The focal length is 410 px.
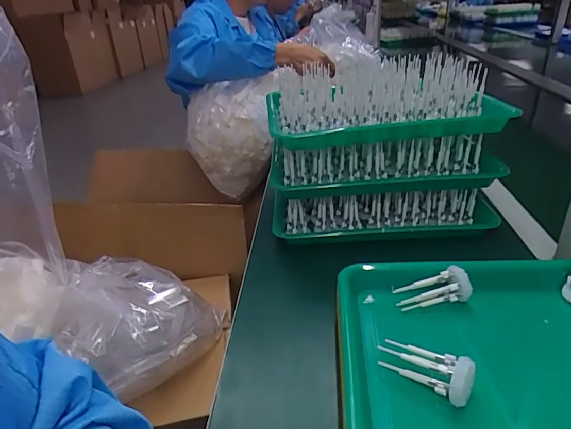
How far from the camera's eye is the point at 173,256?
0.944m

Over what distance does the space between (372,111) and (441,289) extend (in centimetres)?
29.3

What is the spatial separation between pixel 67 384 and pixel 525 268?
0.462 meters

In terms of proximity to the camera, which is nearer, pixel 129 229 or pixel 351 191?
pixel 351 191

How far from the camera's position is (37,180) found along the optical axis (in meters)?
0.600

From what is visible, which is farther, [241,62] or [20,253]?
[241,62]

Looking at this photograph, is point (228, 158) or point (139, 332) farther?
point (228, 158)

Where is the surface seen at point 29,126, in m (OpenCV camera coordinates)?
(-0.354, -0.122, 0.570)

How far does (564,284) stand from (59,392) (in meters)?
0.497

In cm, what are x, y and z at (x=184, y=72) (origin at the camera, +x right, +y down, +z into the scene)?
(-24.7, -34.6, 100.3)

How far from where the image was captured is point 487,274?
46.5 centimetres

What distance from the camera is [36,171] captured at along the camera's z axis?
1.945 feet

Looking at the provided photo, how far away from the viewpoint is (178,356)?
25.81 inches

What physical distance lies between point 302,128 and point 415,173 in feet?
0.570

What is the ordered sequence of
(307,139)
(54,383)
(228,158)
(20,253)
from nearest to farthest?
(54,383)
(307,139)
(20,253)
(228,158)

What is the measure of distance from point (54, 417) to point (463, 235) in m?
0.542

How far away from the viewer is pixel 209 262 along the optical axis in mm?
923

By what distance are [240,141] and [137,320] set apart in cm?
53.4

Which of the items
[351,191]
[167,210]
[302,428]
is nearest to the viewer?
[302,428]

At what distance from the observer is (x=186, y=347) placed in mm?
667

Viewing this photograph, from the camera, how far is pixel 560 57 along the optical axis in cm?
217.7

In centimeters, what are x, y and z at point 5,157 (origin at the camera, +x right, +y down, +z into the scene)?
(-36.4, -7.5, 53.5)

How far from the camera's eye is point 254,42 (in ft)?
3.087
